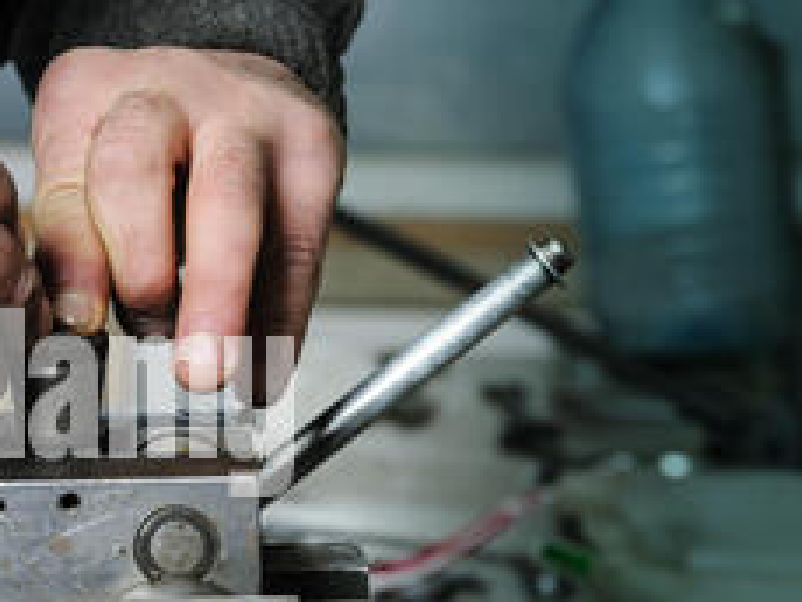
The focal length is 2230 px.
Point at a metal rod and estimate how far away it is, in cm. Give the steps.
Position in the image: (558, 330)
Opposite edges: (337, 211), (740, 428)
Apparent size = √((740 − 337)² + (428 − 211)²) = 458 px
Real size ≈ 21.8 cm
Distance from the camera = focal length × real size ÷ apparent size = 2230 × 21.8 ÷ 458 = 106.1 cm
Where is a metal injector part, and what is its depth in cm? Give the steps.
Position in the image: (415, 365)
Opposite edges: (260, 488), (565, 250)
Apparent size = √((565 − 260)² + (488 − 250)²) = 387 px
Real size ≈ 9.6 cm
Distance from the camera = focal length × real size ÷ apparent size = 2230 × 9.6 ÷ 387 = 55.3 cm
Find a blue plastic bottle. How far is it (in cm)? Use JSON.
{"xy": [681, 162], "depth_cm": 137.9}
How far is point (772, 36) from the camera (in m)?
1.428
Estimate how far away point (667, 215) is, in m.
1.385
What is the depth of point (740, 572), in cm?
82.4
